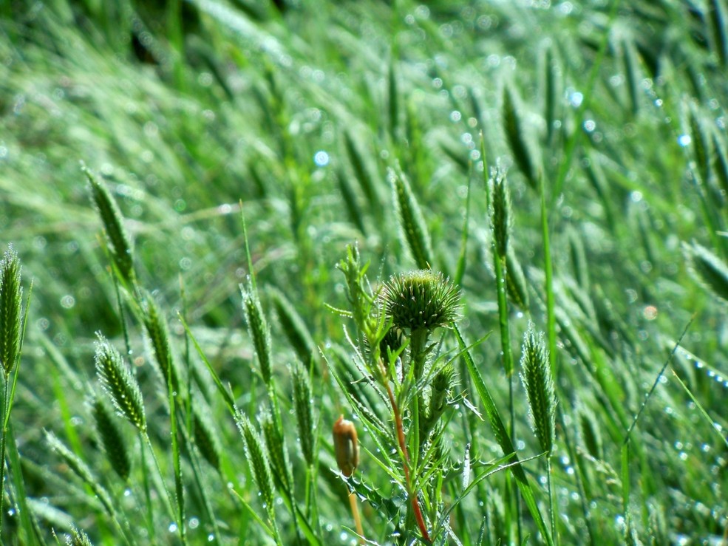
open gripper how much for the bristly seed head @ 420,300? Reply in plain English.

0.024 m

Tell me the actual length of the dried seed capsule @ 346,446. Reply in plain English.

That's around 0.022 m.

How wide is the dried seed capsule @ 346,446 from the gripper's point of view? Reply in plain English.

roughly 0.009 m

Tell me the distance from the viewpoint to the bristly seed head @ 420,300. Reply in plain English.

Depth: 0.354 m.

